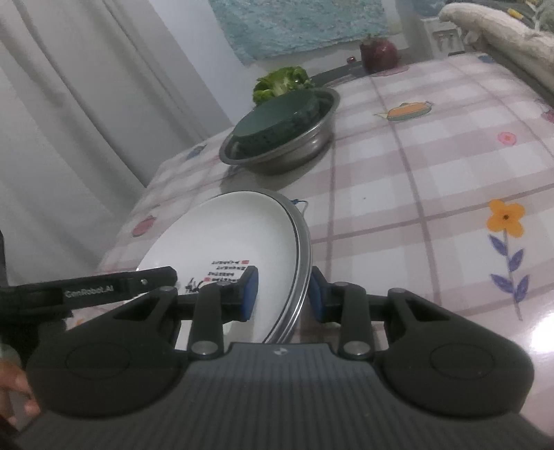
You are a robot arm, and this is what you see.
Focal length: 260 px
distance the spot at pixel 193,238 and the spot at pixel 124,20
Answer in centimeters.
The distance from the spot at pixel 193,238 to the spot at pixel 124,20 is 190.3 cm.
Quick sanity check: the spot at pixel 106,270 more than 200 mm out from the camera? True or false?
True
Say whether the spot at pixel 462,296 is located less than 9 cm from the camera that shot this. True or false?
False
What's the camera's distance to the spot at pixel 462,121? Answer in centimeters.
From the lens, the spot at pixel 462,121 is about 21.2 cm away.
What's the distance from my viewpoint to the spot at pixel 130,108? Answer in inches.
In camera coordinates, the spot at pixel 130,108 has a depth of 50.7 in.
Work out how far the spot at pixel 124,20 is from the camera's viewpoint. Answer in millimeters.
Relative to the camera, the spot at pixel 124,20 sits at a depth of 1145 mm.
